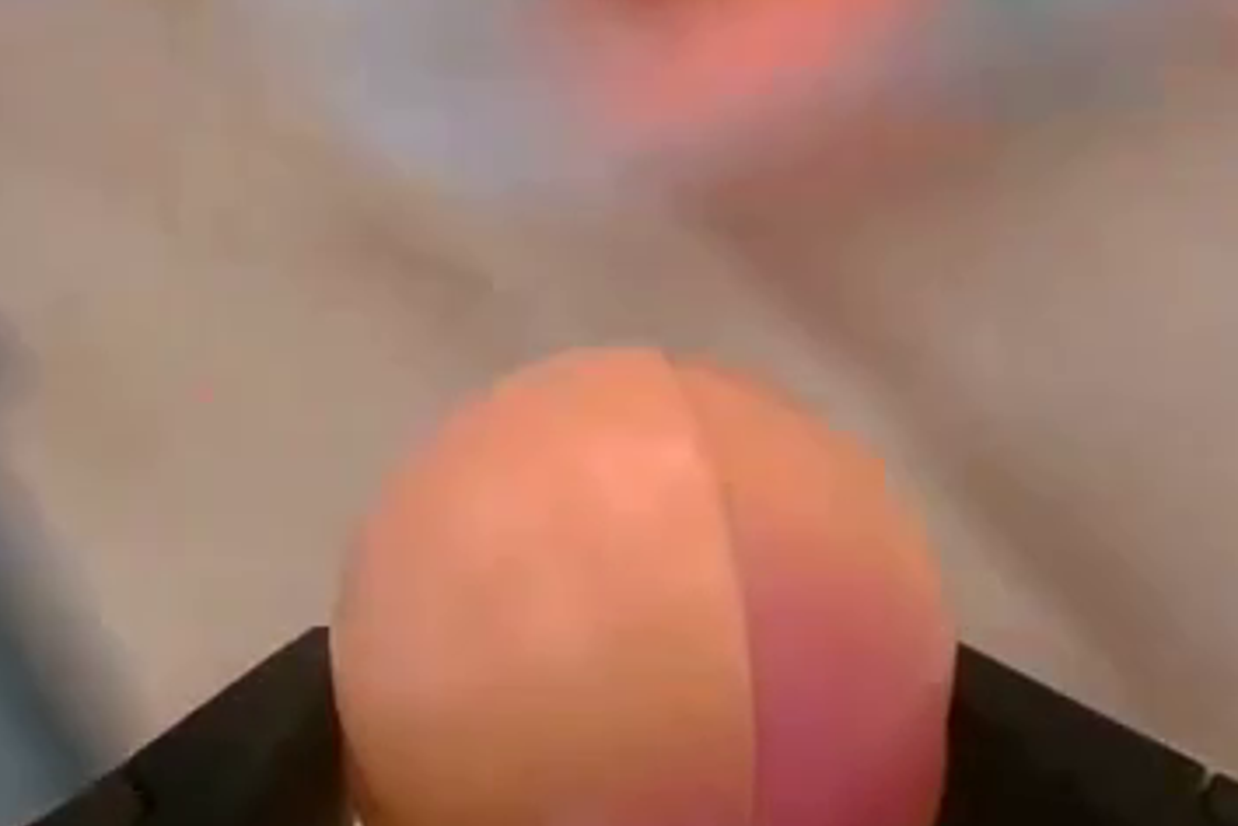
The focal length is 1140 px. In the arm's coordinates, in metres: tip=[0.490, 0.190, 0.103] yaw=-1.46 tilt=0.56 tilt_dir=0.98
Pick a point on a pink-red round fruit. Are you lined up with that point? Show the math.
Pink-red round fruit: at (634, 666)
Where the gripper would land: (654, 674)
Gap right in the picture ≈ 0.010 m
Gap up in the picture ≈ 0.006 m
Picture right, in the arm's axes = (cos(yaw), sin(yaw)) = (cos(-1.46), sin(-1.46)) = (0.111, -0.994)
Picture up, in the arm's axes = (-sin(yaw), cos(yaw)) = (0.994, 0.111)
Move = gap right × picture right + gap up × picture up = 0.010 × (0.111, -0.994) + 0.006 × (0.994, 0.111) = (0.007, -0.009) m
Target = tip + move = (0.490, 0.190) + (0.007, -0.009) = (0.497, 0.181) m
Distance to move = √(0.007² + (-0.009)²) = 0.011 m
Lined up (within 0.02 m)? 0.011 < 0.02, so yes
